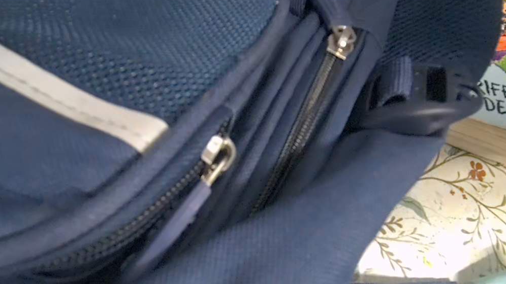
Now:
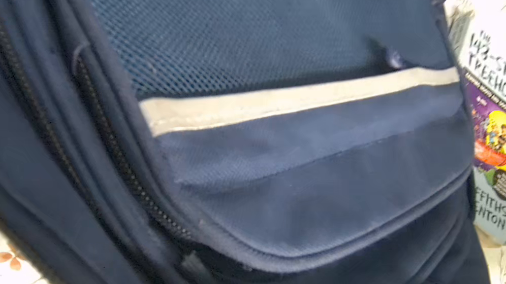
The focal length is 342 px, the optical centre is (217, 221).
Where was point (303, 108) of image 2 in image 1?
out of view
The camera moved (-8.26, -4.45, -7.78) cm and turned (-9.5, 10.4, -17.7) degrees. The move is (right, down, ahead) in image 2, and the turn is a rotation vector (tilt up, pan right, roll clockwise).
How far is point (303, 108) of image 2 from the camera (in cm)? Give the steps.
Same point in image 1: out of view, so can't triangulate
Depth ~ 10.9 cm
